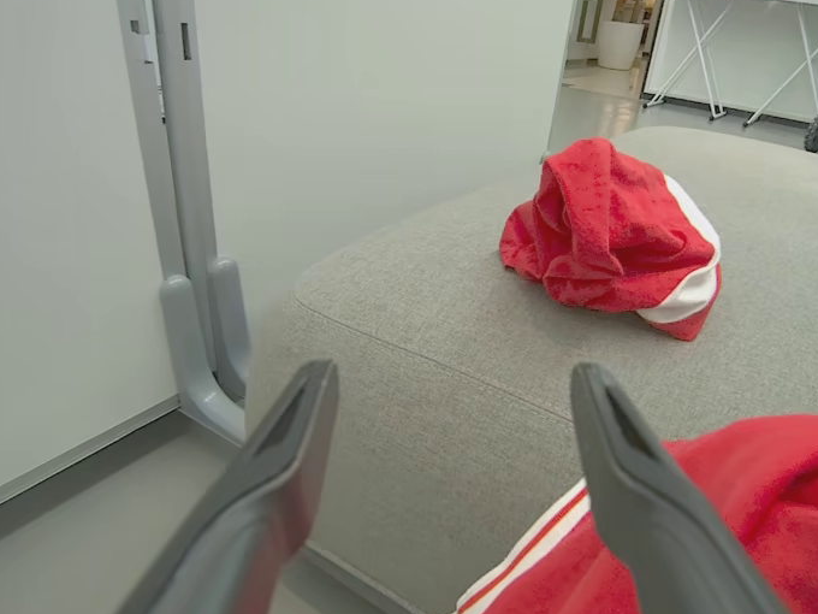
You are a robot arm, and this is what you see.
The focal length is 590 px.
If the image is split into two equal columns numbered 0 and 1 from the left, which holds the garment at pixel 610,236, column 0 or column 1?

column 1

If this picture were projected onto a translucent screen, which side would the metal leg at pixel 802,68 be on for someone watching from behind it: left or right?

left

